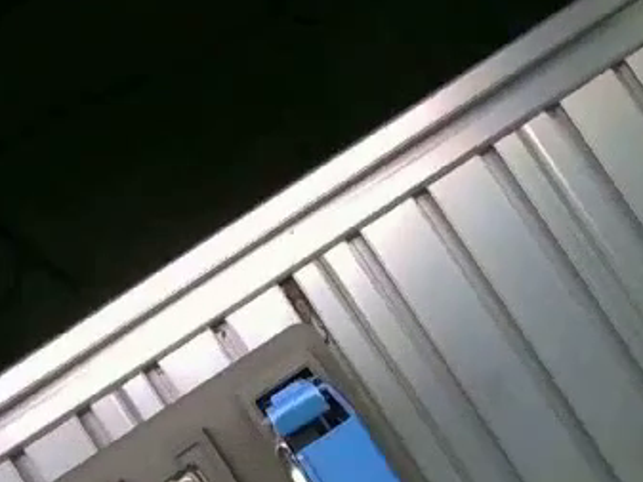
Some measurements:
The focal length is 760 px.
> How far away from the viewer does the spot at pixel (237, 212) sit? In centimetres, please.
123.4 cm
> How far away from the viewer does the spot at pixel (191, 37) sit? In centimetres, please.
126.7 cm
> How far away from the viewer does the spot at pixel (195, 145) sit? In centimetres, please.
124.4 cm
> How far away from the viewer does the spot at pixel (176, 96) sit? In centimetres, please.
125.2 cm
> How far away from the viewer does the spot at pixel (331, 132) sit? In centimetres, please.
126.4 cm
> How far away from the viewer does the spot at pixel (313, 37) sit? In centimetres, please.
128.3 cm
